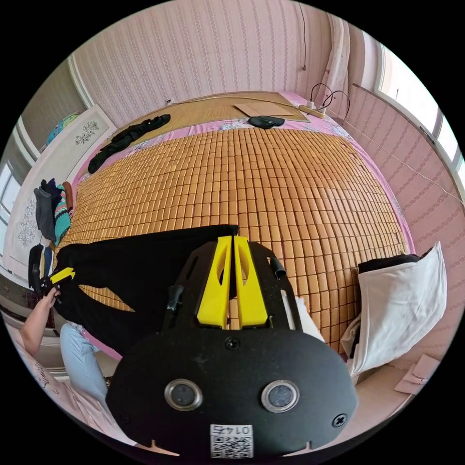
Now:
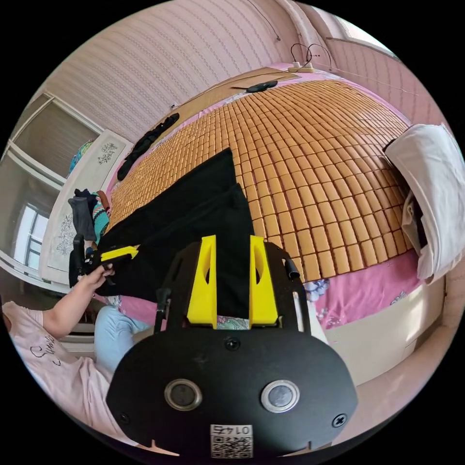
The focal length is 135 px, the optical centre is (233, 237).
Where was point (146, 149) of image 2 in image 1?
[124, 147]
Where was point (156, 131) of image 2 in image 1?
[140, 129]
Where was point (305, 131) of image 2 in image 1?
[294, 220]
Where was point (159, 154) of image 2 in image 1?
[134, 165]
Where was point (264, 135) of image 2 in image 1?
[251, 210]
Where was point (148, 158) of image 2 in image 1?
[123, 164]
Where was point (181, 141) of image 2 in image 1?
[161, 162]
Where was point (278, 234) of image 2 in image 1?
hidden
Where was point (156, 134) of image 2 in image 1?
[139, 132]
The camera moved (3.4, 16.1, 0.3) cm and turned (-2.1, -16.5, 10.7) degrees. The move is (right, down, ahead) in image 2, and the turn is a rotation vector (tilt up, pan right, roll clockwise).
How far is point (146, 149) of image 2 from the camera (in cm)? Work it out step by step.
In image 1: (124, 147)
Lens distortion: too large to triangulate
Depth by eye ≈ 72.2 cm
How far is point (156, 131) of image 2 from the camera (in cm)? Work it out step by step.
In image 1: (140, 129)
Lens distortion: too large to triangulate
Depth by eye ≈ 71.7 cm
